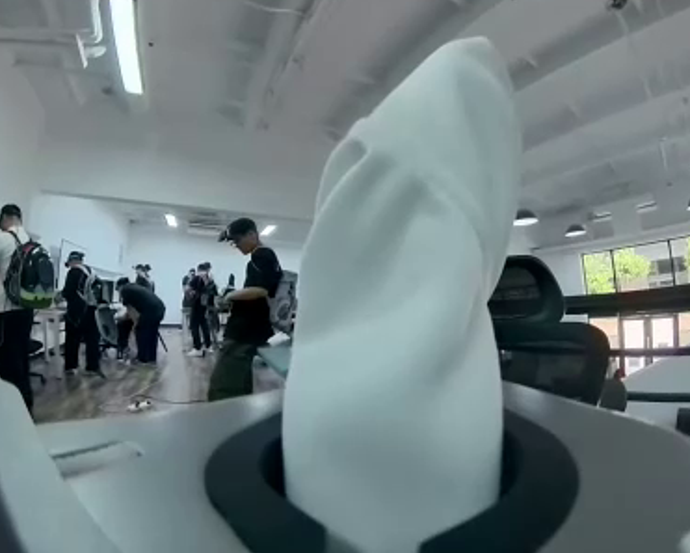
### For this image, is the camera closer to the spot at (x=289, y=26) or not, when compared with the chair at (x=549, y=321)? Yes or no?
no

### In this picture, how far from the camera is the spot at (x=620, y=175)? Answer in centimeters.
approx. 392.9 cm

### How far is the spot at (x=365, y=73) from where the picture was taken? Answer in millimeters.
approx. 3003 mm

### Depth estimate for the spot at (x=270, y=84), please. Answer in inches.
approx. 112.6 in

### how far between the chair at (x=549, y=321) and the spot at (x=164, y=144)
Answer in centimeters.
approx. 447.8 cm

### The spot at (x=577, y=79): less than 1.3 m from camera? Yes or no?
no

